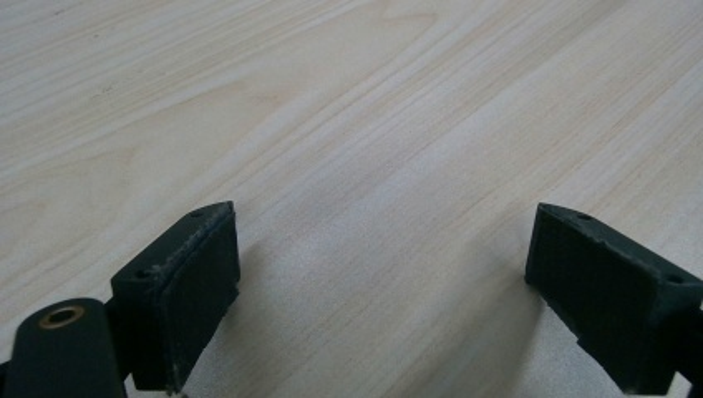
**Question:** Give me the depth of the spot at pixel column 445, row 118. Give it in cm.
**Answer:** 16.9 cm

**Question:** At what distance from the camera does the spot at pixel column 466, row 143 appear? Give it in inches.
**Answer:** 6.4 in

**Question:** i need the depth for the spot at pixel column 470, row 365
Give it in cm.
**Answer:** 12.4 cm

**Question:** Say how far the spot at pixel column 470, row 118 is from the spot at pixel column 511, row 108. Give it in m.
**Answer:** 0.022 m

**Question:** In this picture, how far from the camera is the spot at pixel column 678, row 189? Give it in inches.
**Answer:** 6.0 in

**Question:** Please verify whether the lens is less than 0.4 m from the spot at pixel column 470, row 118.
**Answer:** yes

